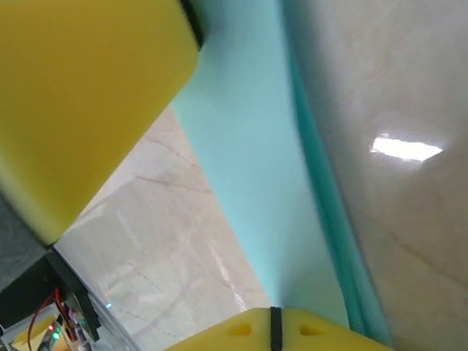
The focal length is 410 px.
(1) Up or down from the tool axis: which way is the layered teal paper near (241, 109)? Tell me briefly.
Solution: Go up.
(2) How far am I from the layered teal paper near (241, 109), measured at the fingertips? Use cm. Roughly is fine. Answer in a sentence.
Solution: The Euclidean distance from the gripper fingertips to the layered teal paper near (241, 109) is 5 cm.
